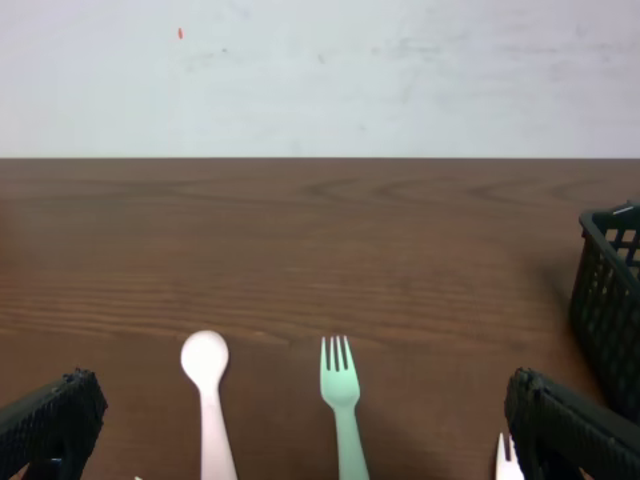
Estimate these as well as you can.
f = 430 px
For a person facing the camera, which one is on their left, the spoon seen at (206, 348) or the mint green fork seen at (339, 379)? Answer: the mint green fork
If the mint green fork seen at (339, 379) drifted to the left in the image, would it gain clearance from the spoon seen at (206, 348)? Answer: no
